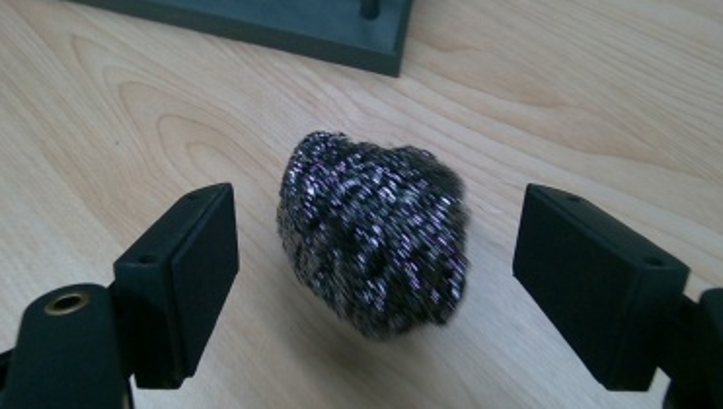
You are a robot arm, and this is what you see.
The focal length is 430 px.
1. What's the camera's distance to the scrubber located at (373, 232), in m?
Approximately 0.107 metres.
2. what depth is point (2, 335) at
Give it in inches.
About 5.6 inches.
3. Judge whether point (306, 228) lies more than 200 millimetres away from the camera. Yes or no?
No.
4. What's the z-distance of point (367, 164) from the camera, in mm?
The camera is 116 millimetres from point (367, 164).
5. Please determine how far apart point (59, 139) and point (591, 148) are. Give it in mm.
230 millimetres or so.
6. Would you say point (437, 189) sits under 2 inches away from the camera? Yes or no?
No.
